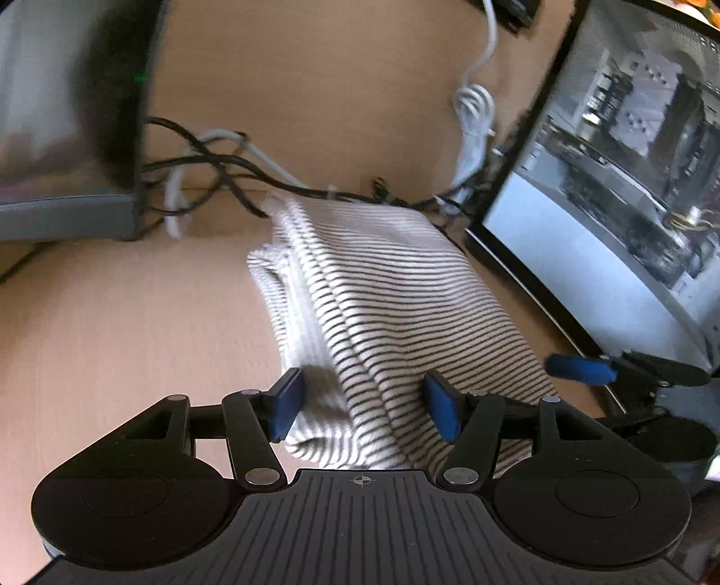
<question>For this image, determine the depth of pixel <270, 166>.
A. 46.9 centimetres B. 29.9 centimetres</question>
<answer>B.</answer>
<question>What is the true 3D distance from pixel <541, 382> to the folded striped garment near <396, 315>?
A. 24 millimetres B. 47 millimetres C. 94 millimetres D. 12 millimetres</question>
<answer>C.</answer>
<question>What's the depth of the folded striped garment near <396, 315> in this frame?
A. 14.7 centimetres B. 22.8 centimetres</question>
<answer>A.</answer>
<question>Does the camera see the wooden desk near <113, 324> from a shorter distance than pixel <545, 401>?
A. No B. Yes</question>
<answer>A.</answer>
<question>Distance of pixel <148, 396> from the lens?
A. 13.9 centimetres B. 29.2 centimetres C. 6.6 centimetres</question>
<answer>A.</answer>
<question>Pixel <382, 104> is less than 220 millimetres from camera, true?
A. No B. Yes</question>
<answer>A.</answer>
